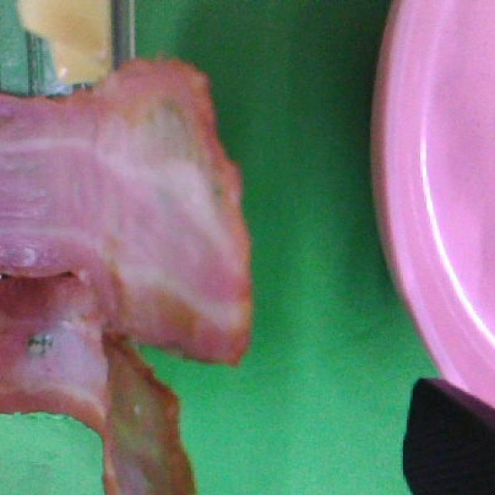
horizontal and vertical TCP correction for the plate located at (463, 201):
7.7 cm right / 3.3 cm up
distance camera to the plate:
15.6 cm
